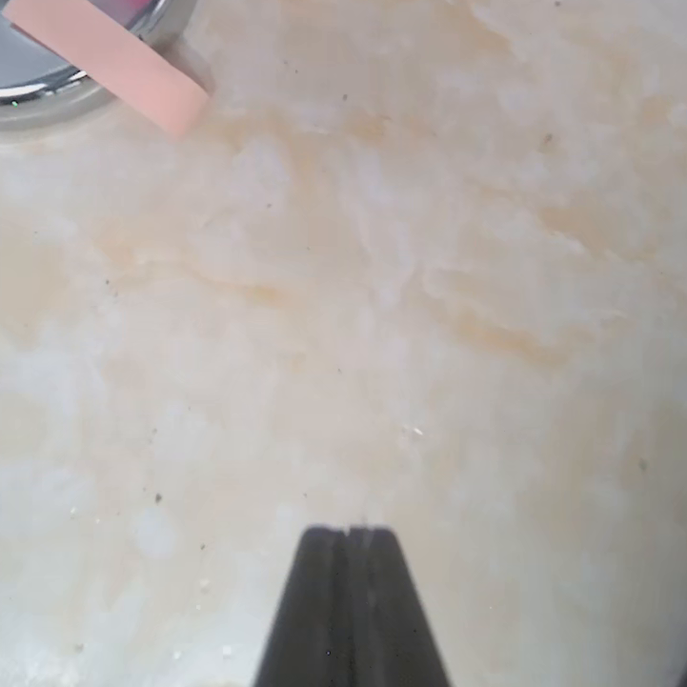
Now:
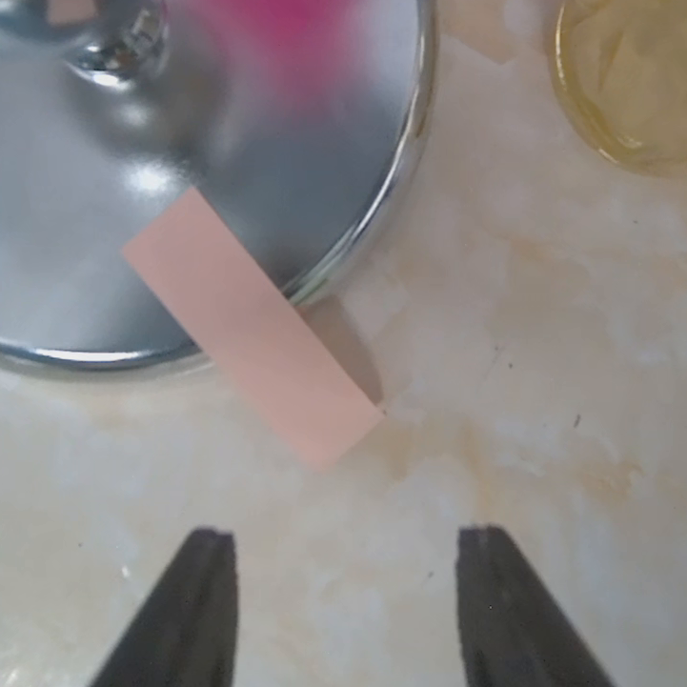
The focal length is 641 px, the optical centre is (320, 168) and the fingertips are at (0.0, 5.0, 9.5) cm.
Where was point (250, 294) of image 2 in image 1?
[104, 31]
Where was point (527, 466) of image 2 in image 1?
[318, 130]
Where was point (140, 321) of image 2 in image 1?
[38, 64]
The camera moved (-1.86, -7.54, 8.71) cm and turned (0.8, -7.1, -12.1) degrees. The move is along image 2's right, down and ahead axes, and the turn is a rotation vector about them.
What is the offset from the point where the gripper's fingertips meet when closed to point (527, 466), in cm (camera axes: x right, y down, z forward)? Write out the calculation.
In image 1: (318, 130)
Lens distortion: small, but non-square pixels can throw off triangulation
Depth by eye ≈ 15.7 cm
Right of the camera ≈ 5.0 cm
Down from the camera ≈ 6.8 cm
Offset = (right, down, depth) − fingertips = (5.0, 6.8, 15.7) − (0.0, 5.0, 9.5) = (5.0, 1.8, 6.2) cm
Between the fingers? no
